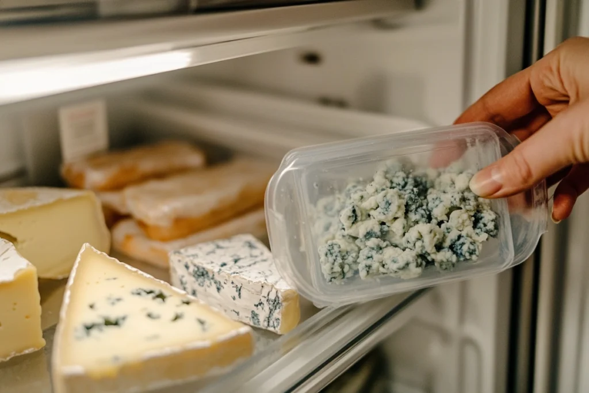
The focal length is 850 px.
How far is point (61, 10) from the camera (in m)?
0.42
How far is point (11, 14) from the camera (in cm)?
40.3
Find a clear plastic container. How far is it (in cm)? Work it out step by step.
Pixel: (360, 170)
Endpoints: (268, 228), (546, 198)
Size in the image = √((546 − 268)² + (228 − 198)²) = 280 px
Physical size ≈ 16.6 cm
Distance = focal length × physical size / size in the image = 850 × 16.6 / 280 = 50.4 cm
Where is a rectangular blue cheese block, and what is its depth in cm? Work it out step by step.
Pixel: (238, 281)
Endpoints: (173, 251), (299, 313)
Size in the image = √((299 − 173)² + (313 − 251)²) = 140 px
Physical size ≈ 9.0 cm
Distance = focal length × physical size / size in the image = 850 × 9.0 / 140 = 54.6 cm
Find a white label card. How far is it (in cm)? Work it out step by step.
Pixel: (83, 129)
Endpoints: (69, 161), (96, 99)
Size in the image = √((96 − 69)² + (161 − 99)²) = 68 px
Physical size ≈ 5.7 cm
Distance = focal length × physical size / size in the image = 850 × 5.7 / 68 = 71.2 cm
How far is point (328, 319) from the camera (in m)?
0.53
